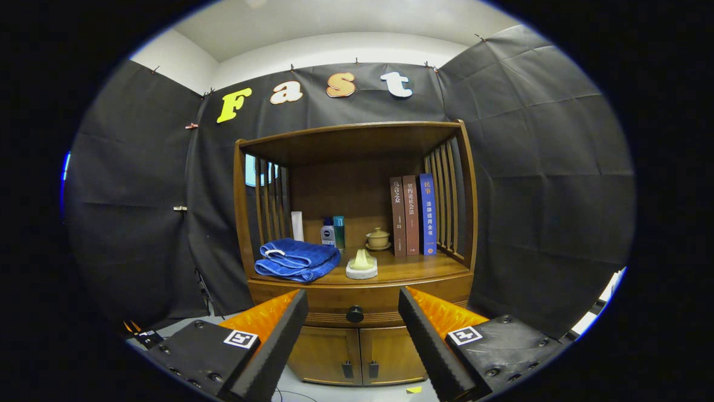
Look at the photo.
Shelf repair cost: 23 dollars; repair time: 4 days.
Quick one: depth of the small lidded cup at (x=377, y=238)?
~63.3 centimeters
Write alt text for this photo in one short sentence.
A two-jawed gripper faces a wooden cabinet holding books, a blue cloth and small household items.
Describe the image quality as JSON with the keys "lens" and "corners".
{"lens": "fisheye", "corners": "black"}
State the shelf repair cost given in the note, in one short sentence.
The shelf repair cost is 23 dollars.
Less than 94 centimeters between the lens and the folded blue towel at (x=297, y=259)? Return a boolean.
true
how far the small lidded cup at (x=377, y=238) from the folded blue towel at (x=297, y=259)
~28.5 centimeters
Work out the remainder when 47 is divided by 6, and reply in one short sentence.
The remainder is 5.
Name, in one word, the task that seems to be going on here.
Tidying
